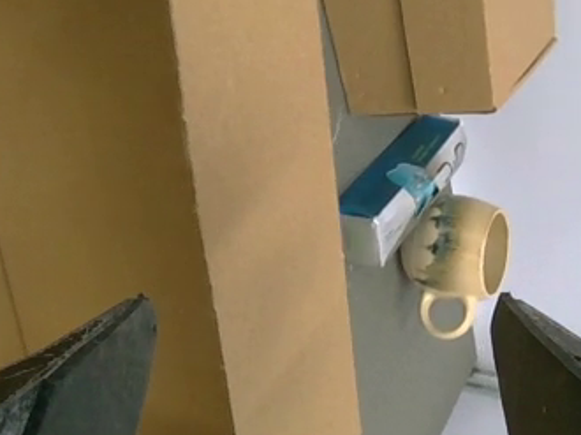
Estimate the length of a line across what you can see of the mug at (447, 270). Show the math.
Physical size ≈ 11.8 cm
Edge pixels: (420, 307), (495, 207)
Apparent size = sqrt((495 - 420)^2 + (307 - 207)^2) = 125 px
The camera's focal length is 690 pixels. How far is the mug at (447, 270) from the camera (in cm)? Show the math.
Depth = focal length * physical size / apparent size = 690 * 11.8 / 125 = 65.1 cm
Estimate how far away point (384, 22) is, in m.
0.510
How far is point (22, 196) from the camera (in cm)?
29.1
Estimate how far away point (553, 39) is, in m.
0.632
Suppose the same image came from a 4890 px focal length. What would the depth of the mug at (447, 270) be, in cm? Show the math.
Depth = focal length * physical size / apparent size = 4890 * 11.8 / 125 = 461.6 cm
